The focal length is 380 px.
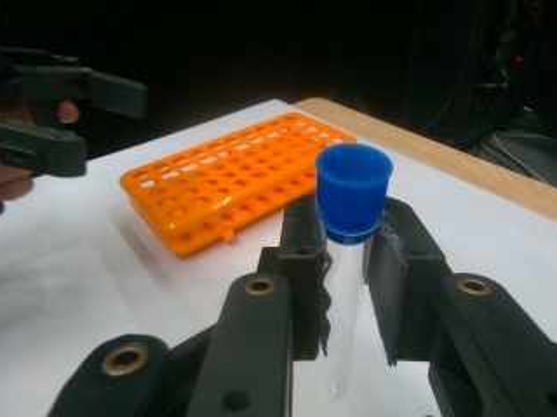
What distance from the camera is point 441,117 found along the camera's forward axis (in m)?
1.51

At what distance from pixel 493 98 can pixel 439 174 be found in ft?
4.97

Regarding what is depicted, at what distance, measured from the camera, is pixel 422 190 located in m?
0.42

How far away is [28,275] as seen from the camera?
1.218ft

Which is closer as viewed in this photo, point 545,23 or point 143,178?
point 143,178

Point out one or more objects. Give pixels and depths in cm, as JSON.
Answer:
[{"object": "white table", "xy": [479, 235], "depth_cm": 35.7}, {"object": "tube", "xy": [348, 252], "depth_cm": 8.6}, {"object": "orange rack", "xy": [235, 178], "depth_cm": 38.9}]

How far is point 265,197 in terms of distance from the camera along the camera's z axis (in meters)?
0.40

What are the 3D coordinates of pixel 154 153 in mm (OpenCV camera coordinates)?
(-175, -78, 550)

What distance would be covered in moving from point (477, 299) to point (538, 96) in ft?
6.82

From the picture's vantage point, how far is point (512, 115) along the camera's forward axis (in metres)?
1.85

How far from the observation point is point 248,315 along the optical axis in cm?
6.4

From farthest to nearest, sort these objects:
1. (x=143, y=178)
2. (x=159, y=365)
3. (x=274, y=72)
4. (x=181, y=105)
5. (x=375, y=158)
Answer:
(x=274, y=72)
(x=181, y=105)
(x=143, y=178)
(x=375, y=158)
(x=159, y=365)

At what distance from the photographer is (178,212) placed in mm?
357

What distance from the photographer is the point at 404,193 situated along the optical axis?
1.388 ft

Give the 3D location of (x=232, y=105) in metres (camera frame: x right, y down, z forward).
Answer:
(-0.161, -0.368, 1.357)

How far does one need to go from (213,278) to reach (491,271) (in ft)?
0.81

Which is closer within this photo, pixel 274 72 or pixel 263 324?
pixel 263 324
